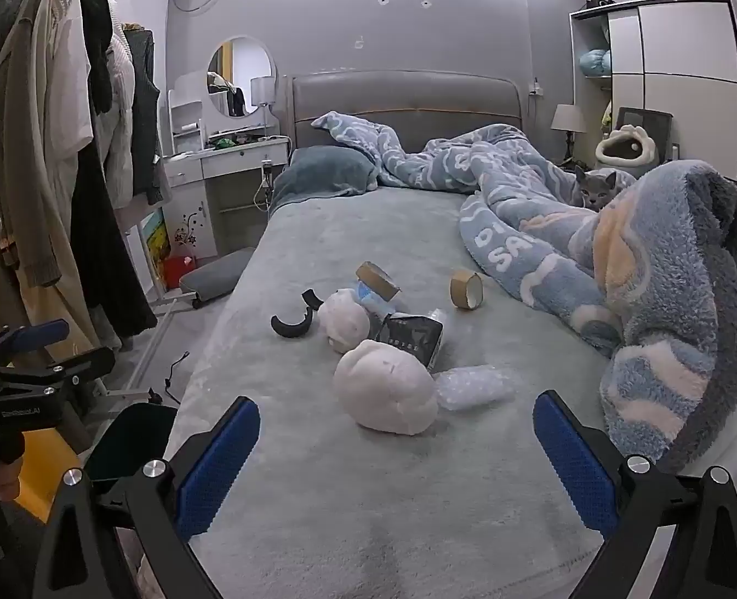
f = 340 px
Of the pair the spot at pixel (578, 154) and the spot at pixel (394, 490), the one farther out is the spot at pixel (578, 154).
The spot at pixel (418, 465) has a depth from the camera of 212 mm.
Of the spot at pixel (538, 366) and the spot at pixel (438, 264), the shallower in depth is the spot at pixel (538, 366).
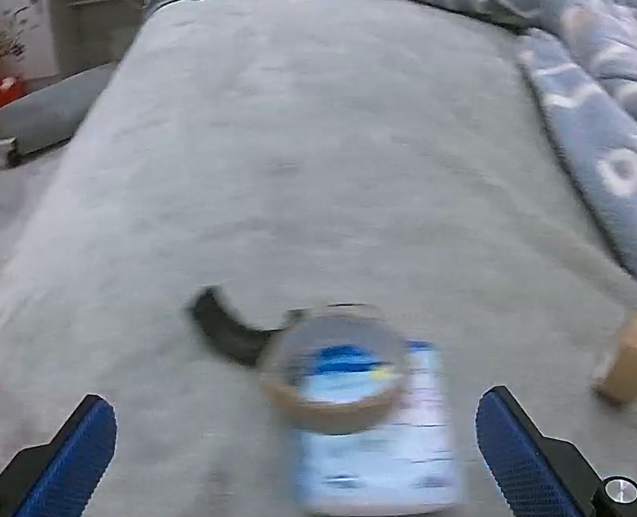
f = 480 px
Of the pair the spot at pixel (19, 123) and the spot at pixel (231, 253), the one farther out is the spot at pixel (19, 123).
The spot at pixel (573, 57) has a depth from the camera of 474 mm.
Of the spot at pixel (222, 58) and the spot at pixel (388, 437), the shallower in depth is the spot at pixel (388, 437).
